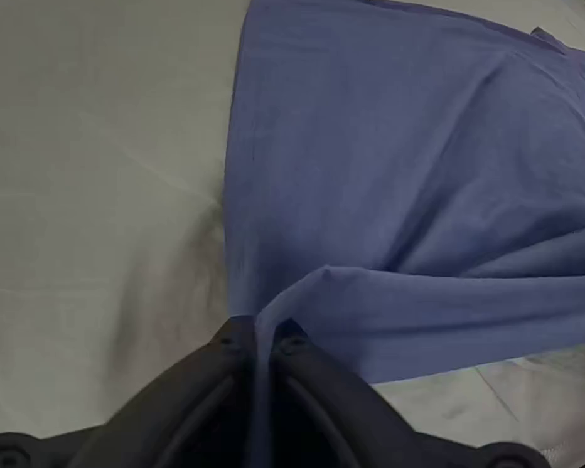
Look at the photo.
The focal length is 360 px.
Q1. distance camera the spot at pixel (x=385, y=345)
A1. about 176 mm

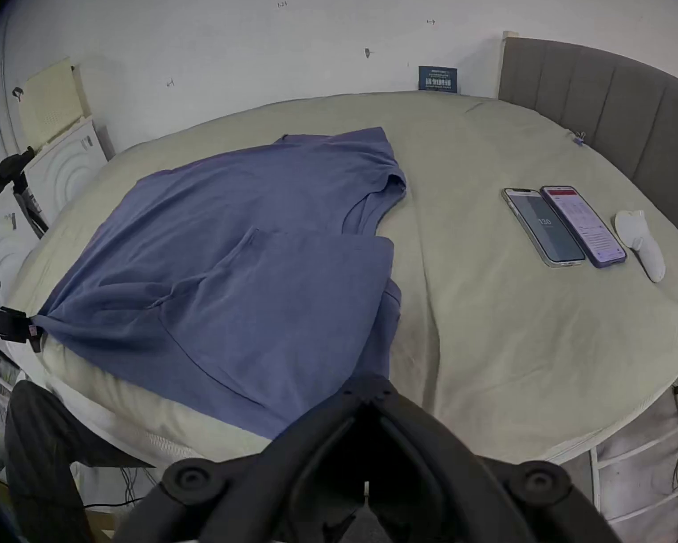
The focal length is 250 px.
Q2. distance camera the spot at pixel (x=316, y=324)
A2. about 196 mm

